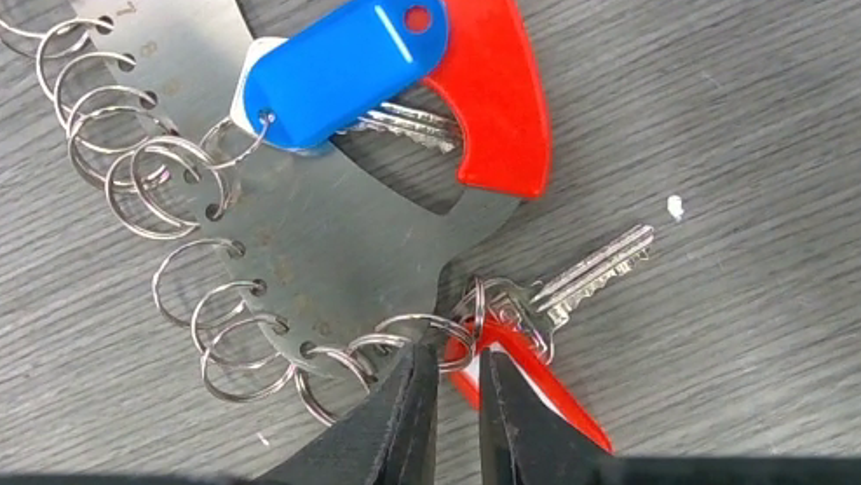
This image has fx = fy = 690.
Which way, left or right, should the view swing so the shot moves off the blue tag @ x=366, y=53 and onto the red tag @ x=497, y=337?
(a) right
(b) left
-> a
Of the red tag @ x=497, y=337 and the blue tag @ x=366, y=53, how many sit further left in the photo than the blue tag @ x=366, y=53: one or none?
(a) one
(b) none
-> b
